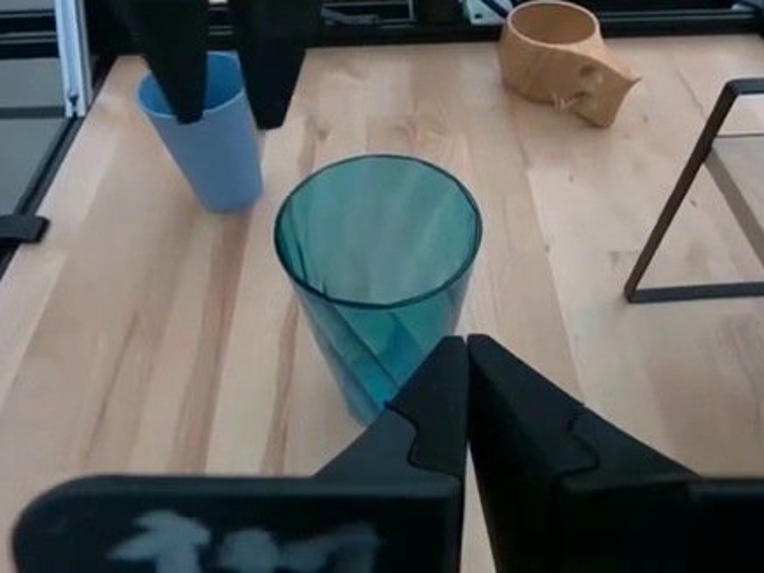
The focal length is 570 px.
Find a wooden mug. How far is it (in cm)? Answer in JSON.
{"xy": [558, 67], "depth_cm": 51.2}
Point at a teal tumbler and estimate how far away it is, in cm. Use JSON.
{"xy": [376, 226], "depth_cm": 29.2}
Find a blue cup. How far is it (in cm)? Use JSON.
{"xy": [214, 144], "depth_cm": 40.2}
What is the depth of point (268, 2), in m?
0.19
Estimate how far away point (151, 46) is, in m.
0.23
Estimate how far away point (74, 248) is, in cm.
44.6
